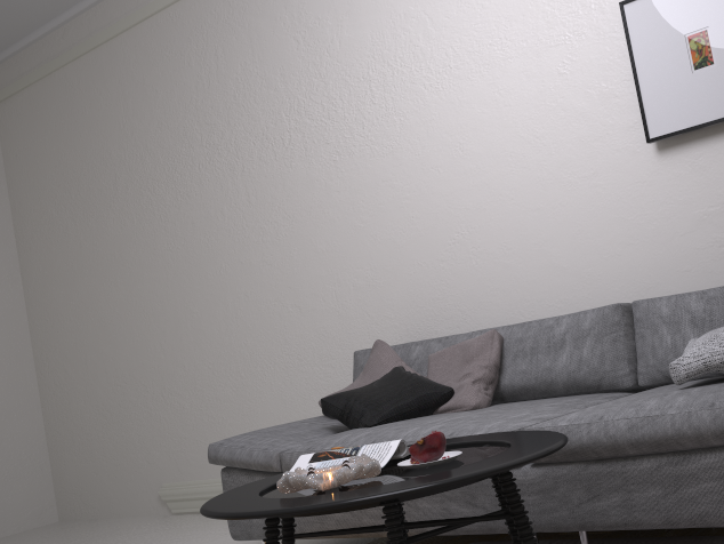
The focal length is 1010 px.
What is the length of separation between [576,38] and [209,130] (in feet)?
7.86

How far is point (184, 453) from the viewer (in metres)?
6.12

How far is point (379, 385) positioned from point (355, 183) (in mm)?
1328

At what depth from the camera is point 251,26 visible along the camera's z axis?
5494 millimetres

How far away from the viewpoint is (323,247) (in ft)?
17.2

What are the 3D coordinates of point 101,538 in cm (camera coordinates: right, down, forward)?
(-144, 148, 579)

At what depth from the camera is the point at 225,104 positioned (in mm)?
5677

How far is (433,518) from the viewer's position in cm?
334

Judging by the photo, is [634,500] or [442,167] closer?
[634,500]

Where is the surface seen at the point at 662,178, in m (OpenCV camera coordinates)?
(1.19, -0.37, 3.93)

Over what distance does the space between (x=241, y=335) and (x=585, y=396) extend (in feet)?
8.19

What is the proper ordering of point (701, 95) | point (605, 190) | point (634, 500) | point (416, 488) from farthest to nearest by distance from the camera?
1. point (605, 190)
2. point (701, 95)
3. point (634, 500)
4. point (416, 488)

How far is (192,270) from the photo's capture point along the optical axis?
5964 millimetres

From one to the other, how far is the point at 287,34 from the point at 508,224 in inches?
66.8

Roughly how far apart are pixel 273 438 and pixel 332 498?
186 centimetres

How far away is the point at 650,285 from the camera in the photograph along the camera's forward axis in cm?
399

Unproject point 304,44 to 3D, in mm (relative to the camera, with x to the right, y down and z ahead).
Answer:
(-294, -1171, 5234)

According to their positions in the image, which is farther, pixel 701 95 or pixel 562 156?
pixel 562 156

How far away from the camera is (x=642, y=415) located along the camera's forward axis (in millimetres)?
2815

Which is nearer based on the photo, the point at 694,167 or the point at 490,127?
the point at 694,167

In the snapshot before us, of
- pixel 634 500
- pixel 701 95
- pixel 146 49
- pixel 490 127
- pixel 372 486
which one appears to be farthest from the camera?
pixel 146 49

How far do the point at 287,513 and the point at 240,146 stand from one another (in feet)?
12.0

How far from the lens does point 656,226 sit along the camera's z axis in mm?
3963
